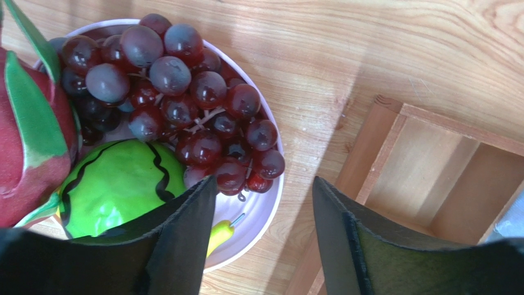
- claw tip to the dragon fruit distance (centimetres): 11.7
